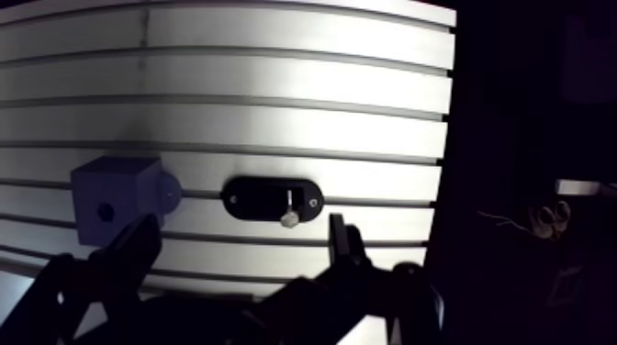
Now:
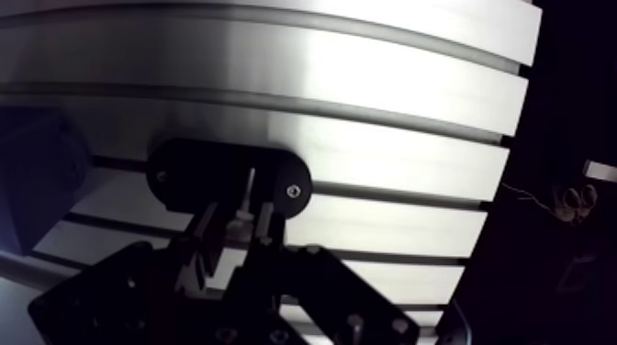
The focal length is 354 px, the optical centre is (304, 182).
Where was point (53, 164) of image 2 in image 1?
[157, 195]
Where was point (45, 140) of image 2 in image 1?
[154, 179]
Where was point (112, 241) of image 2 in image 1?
[190, 250]
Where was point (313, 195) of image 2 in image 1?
[325, 205]
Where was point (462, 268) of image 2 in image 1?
[425, 248]
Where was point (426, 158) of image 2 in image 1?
[389, 177]
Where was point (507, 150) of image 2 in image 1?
[440, 168]
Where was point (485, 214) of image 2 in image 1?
[432, 209]
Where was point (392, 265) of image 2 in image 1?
[378, 249]
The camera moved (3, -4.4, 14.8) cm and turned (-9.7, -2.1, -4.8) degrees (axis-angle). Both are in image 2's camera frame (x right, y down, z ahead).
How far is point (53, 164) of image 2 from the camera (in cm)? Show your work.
Match in image 1: (157, 195)
Lens distortion: too large to triangulate
Estimated depth ≈ 18.7 cm
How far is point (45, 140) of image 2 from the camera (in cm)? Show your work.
Match in image 1: (154, 179)
Lens distortion: too large to triangulate
Estimated depth ≈ 17.5 cm
